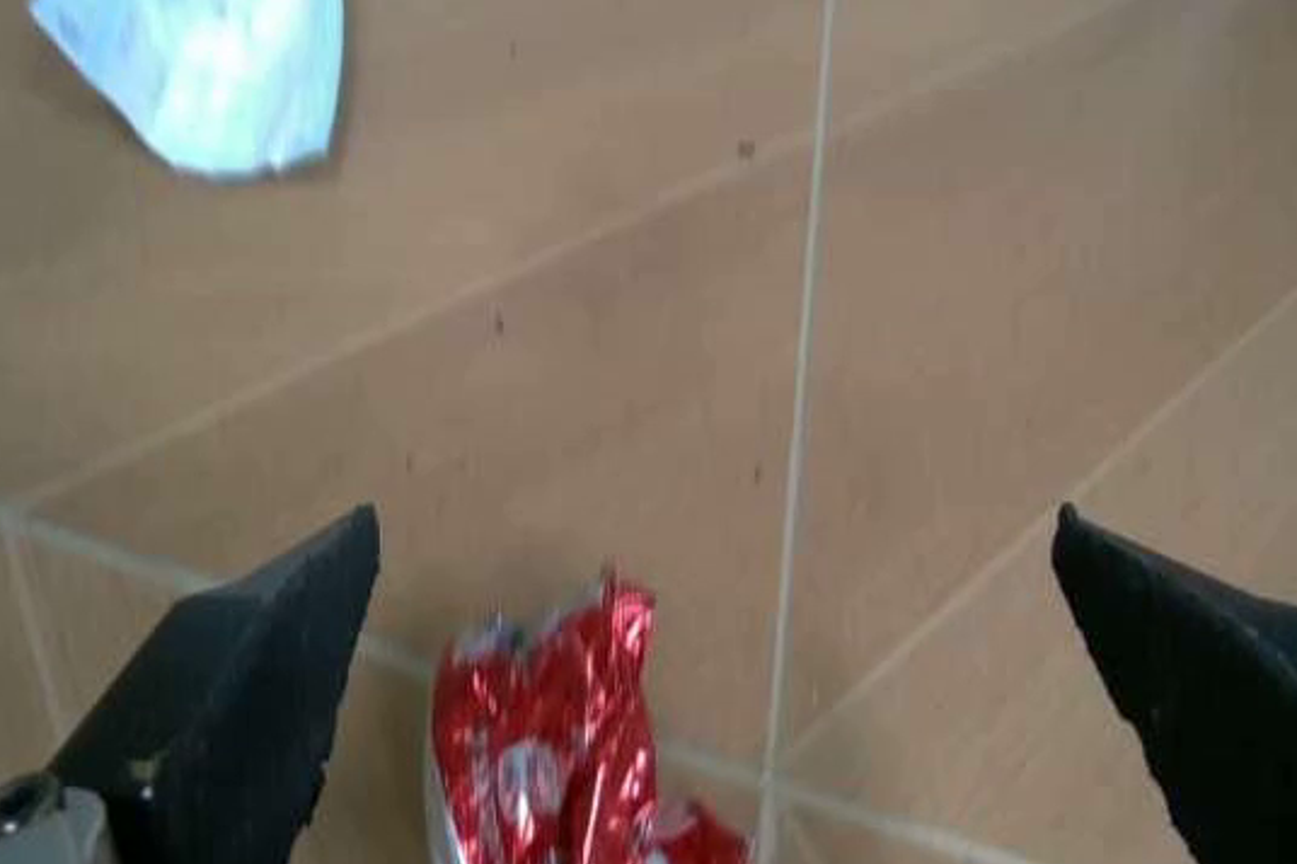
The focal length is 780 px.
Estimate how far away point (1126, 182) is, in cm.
33.4
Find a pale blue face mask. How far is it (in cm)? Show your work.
Location: (206, 32)
Opposite edges: (68, 56), (339, 56)
Size in the image = 339 - 68 = 271 px
Physical size ≈ 8.3 cm
Distance = focal length * physical size / size in the image = 780 * 8.3 / 271 = 23.9 cm
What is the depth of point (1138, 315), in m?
0.30
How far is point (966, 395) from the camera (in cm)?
27.2
